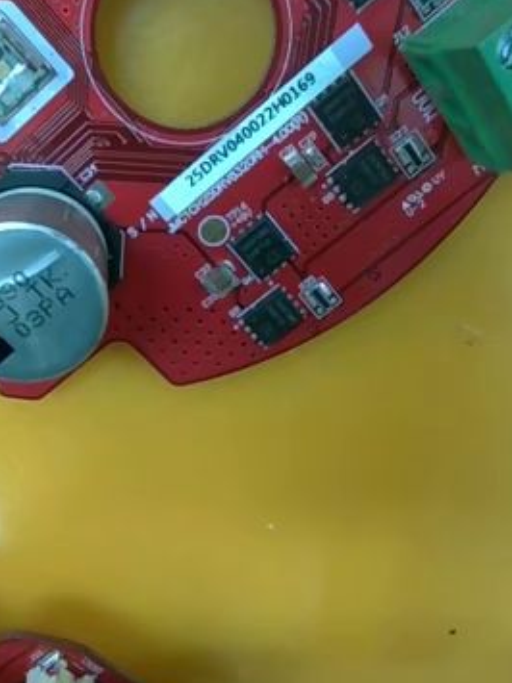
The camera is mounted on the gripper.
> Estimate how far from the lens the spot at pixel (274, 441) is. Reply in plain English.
Approximately 10.1 centimeters.
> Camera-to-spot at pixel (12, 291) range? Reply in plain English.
About 6.7 centimeters.
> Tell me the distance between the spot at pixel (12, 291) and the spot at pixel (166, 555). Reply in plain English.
5.3 centimeters
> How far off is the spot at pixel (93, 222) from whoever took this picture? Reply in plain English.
Roughly 7.9 centimeters from the viewpoint.
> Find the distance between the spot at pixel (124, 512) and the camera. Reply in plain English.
Approximately 10.3 centimeters.
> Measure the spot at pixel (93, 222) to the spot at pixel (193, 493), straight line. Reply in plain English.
Estimated: 4.2 centimeters.
